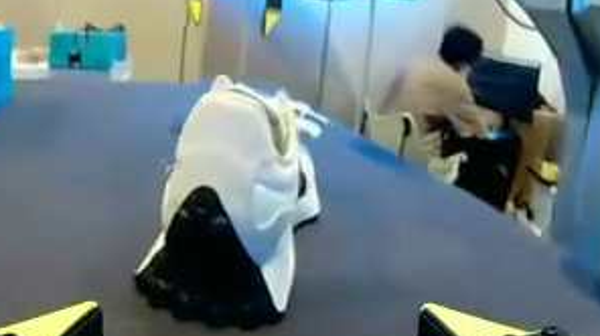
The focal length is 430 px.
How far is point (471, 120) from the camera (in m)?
2.03
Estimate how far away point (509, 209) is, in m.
2.42
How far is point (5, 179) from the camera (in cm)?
37.3
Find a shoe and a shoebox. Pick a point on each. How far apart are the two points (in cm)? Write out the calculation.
Shoe: at (217, 266), depth ~ 21.8 cm
Shoebox: at (92, 49), depth ~ 170.2 cm
Difference across the image ~ 85.9 cm
Depth difference = 170.2 - 21.8 = 148.4 cm
Distance = sqrt(difference across the image**2 + depth difference**2) = sqrt(85.9**2 + 148.4**2) = 171.5 cm
